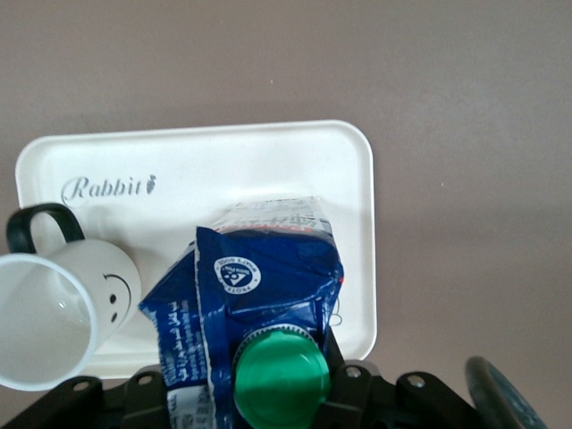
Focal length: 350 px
Find the depth of point [29, 341].
26.4 centimetres.
What's the camera depth reading for point [332, 337]?
14.4 centimetres.
What distance separates point [164, 353] from the camera?
10.6 centimetres.
